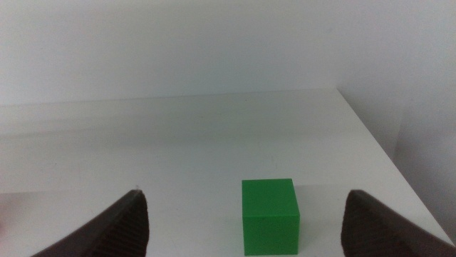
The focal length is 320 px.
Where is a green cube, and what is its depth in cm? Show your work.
Pixel: (269, 203)
Opposite edges: (242, 217), (299, 216)
Span in pixels = √((299 - 242)² + (217 - 216)²) = 57 px
Actual span ≈ 5.0 cm
Distance = focal length × actual span / span in pixels = 320 × 5.0 / 57 = 28.1 cm
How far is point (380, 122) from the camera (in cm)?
69.5
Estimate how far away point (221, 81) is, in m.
0.642
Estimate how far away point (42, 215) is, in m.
0.375
